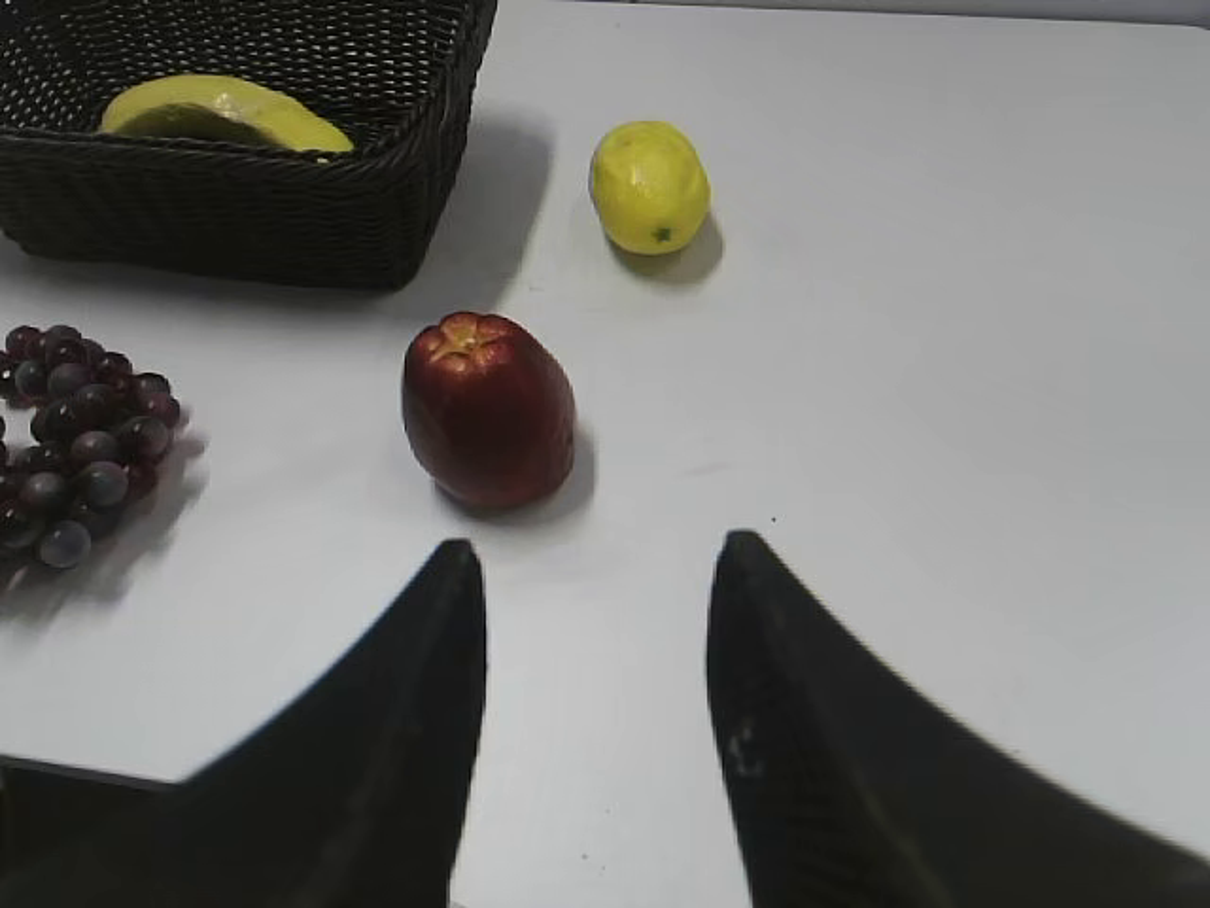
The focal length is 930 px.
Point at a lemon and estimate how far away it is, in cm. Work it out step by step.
Position in the image: (651, 184)
Opposite edges: (629, 124), (671, 251)
Apparent size = sqrt((671 - 629)^2 + (251 - 124)^2) = 134 px
Real size: about 7.4 cm
Distance = focal length * real size / apparent size = 930 * 7.4 / 134 = 51.4 cm
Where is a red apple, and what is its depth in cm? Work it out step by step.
Position in the image: (490, 409)
Opposite edges: (488, 314), (488, 511)
Apparent size = 511 - 314 = 197 px
Real size: about 8.6 cm
Distance = focal length * real size / apparent size = 930 * 8.6 / 197 = 40.6 cm
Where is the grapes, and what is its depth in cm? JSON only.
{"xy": [80, 447], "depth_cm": 41.3}
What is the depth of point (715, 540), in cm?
40.5
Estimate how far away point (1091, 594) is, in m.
0.362
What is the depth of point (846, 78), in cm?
61.6
